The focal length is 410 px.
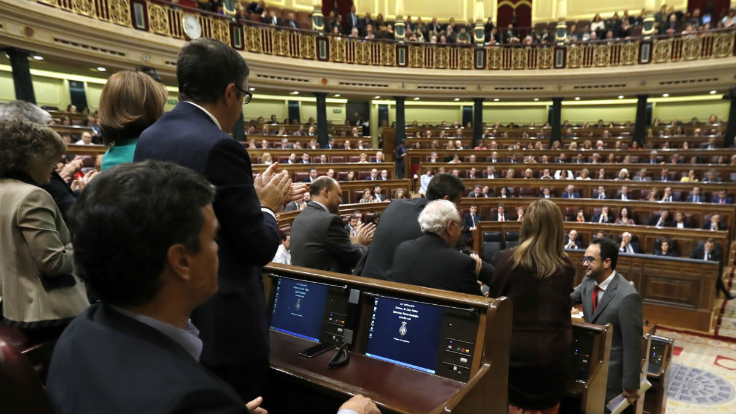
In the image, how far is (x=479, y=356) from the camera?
1.21 metres

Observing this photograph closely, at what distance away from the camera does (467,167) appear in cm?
919

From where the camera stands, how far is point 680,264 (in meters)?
5.00

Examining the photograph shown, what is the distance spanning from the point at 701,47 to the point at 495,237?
836cm

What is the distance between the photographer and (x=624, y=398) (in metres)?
2.22

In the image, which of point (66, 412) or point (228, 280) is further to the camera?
point (228, 280)

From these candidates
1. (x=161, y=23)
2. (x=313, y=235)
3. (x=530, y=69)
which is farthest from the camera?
(x=530, y=69)

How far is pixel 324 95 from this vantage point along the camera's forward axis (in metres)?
11.0

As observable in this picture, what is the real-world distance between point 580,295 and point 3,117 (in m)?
3.19

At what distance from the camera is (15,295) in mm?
1329

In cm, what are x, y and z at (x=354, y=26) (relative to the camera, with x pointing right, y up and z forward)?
(-38, 517, 1166)

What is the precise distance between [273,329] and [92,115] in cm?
862

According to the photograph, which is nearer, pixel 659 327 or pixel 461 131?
pixel 659 327

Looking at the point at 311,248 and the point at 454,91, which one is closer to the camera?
the point at 311,248

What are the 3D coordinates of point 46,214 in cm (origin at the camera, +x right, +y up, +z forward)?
(-106, -2, 134)

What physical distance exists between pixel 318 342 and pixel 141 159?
2.95ft

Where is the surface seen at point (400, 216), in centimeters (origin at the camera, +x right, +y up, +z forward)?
(17, -5, 220)

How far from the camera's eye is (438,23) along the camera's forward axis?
1322cm

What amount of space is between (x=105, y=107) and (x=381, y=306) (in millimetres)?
1109

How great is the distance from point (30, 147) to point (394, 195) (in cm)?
711

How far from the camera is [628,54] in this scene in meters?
10.9

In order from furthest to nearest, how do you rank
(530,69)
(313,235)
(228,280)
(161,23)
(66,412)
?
1. (530,69)
2. (161,23)
3. (313,235)
4. (228,280)
5. (66,412)

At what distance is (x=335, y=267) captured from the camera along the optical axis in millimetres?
2225
